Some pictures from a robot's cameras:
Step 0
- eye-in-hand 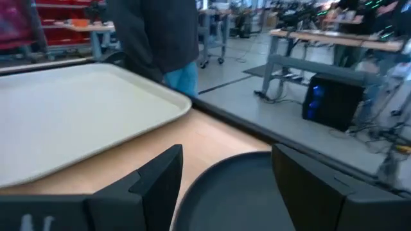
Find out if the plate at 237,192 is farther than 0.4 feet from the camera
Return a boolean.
True
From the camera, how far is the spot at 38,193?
0.8 feet
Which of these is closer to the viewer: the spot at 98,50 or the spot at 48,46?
The spot at 98,50
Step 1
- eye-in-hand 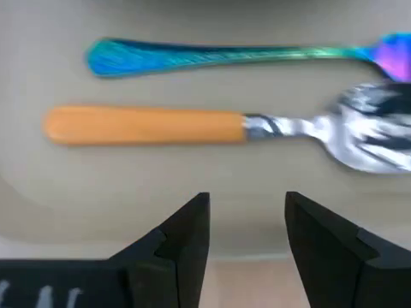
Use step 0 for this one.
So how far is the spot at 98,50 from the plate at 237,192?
10.8 feet
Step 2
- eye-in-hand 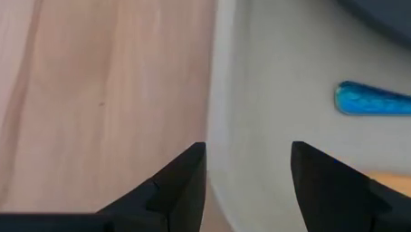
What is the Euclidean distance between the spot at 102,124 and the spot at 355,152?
0.5 feet
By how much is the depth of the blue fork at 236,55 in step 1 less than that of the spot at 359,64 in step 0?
6.8 feet
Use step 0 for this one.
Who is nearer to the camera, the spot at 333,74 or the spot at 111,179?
The spot at 111,179
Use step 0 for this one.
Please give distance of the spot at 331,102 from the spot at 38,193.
7.4 feet
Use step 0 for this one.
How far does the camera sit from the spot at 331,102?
6.5 feet
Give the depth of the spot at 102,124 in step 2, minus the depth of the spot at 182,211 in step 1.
0.3 feet
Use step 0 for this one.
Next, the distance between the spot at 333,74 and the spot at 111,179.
7.5 feet
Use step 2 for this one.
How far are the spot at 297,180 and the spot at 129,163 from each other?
0.3 feet
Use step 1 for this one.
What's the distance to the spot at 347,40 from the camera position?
0.4 feet
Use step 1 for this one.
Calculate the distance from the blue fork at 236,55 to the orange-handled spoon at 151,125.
0.2 feet
